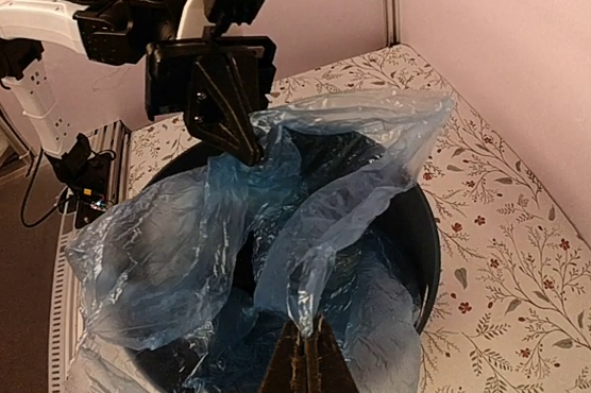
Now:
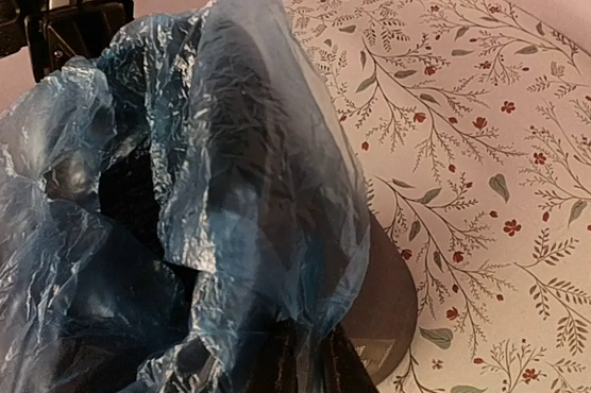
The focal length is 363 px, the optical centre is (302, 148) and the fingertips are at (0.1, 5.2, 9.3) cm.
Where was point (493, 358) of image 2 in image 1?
out of view
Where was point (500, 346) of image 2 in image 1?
[442, 389]
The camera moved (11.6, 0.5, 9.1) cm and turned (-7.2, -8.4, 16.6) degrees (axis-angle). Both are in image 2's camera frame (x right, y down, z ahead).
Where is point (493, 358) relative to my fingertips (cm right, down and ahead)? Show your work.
Same point in image 1: out of view, so can't triangulate
Depth by eye: about 25.3 cm
Right of the camera: about 16.9 cm
Down from the camera: about 18.5 cm
From the fingertips = (right, down, depth) - fingertips = (16.9, 18.5, 25.3) - (0.1, 5.2, 9.3) = (16.8, 13.3, 16.0) cm
Would closing now pinch that exact spot? no
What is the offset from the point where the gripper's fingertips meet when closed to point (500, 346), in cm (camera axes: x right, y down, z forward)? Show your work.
Same point in image 1: (442, 389)
Lens distortion: too large to triangulate
Depth by eye: about 25.6 cm
Right of the camera: about 17.5 cm
Down from the camera: about 17.6 cm
From the fingertips = (right, down, depth) - fingertips = (17.5, 17.6, 25.6) - (0.1, 5.2, 9.3) = (17.4, 12.4, 16.3) cm
Would closing now pinch that exact spot? no
